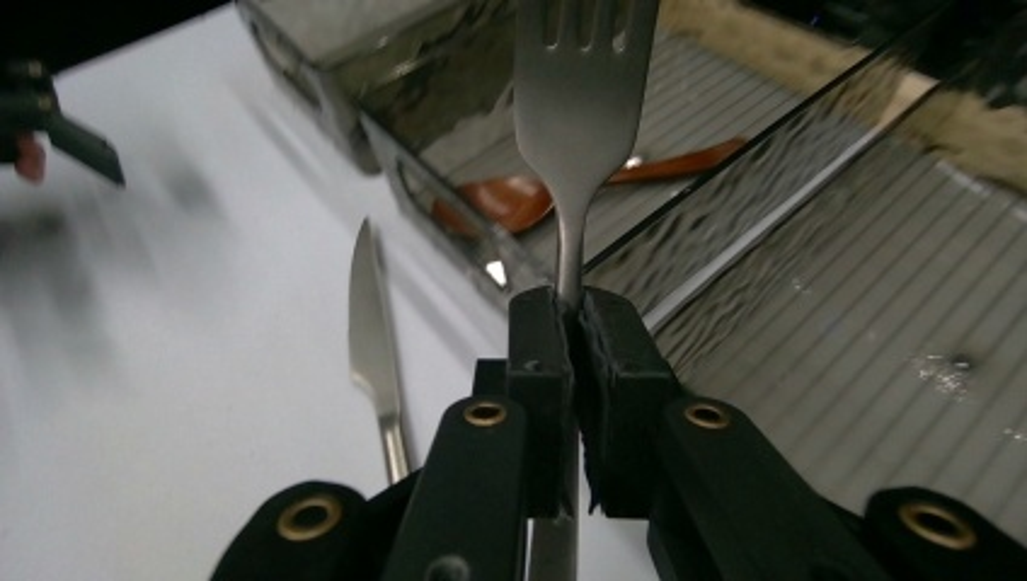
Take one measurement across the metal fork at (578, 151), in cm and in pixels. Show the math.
Actual size: about 1.9 cm
Edges: (518, 145), (626, 157)
Apparent size = sqrt((626 - 518)^2 + (157 - 145)^2) = 109 px
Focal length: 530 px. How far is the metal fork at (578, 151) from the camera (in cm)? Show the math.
Depth = focal length * actual size / apparent size = 530 * 1.9 / 109 = 9.2 cm
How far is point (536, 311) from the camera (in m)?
0.092
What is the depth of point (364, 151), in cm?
31.2
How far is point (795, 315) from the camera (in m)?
0.243
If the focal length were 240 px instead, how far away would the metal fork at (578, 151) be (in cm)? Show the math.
Depth = focal length * actual size / apparent size = 240 * 1.9 / 109 = 4.2 cm
